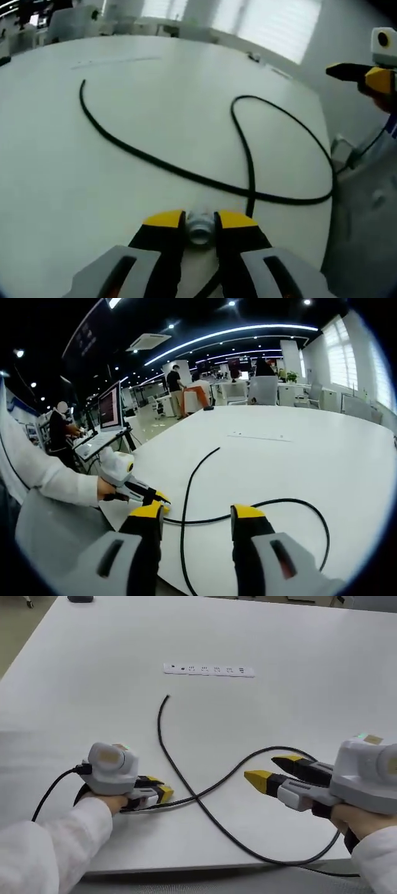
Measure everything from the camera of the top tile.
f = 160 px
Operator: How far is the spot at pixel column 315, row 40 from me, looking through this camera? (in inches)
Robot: Somewhere near 52.0 in.
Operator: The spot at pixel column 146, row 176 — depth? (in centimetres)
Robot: I'd say 14.1 cm.
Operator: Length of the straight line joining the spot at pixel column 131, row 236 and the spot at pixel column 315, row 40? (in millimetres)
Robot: About 2467 mm, straight-line.
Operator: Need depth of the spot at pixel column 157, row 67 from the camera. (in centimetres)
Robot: It's 37.2 cm away.
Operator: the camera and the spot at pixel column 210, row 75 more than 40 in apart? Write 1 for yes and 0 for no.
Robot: 0
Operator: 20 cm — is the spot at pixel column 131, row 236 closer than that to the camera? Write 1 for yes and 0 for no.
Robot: 1
